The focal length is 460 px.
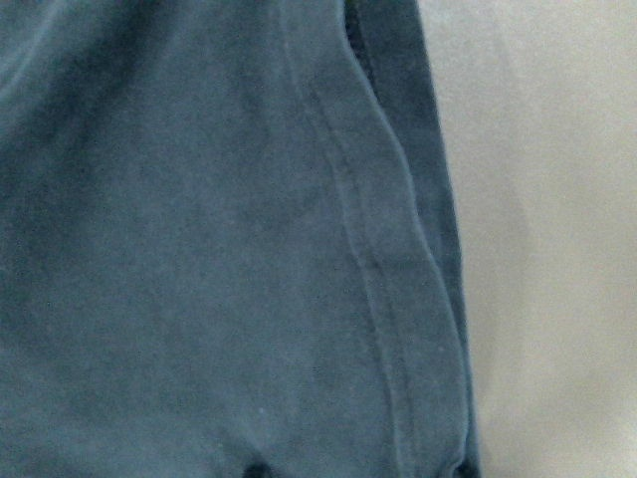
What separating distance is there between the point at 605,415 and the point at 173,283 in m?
0.133

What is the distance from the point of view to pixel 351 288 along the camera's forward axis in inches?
5.14

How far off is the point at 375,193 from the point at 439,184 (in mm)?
18

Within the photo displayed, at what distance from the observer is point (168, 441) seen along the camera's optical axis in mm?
146

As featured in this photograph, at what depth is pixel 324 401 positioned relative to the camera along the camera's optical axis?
13.3cm

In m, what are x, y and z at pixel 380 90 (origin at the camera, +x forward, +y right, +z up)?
(0.120, 0.016, 0.038)

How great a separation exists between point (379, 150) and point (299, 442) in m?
0.088

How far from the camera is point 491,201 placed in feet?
0.423

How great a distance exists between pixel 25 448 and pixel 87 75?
12.4 centimetres

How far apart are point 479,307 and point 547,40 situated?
0.075 m

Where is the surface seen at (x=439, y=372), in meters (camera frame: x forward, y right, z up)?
(0.128, 0.033, -0.038)

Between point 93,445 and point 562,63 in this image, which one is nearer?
point 562,63

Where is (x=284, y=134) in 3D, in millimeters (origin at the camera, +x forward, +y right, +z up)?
(128, -10, 28)

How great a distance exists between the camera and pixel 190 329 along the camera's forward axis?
0.466 feet

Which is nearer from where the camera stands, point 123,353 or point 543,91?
point 543,91

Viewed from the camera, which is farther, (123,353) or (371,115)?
(123,353)

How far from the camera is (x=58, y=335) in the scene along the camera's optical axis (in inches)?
5.73

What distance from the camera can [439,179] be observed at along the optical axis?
127 mm

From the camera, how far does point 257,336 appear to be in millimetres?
138

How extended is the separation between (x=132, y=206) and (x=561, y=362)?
13.5cm

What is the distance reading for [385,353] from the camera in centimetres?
12.9
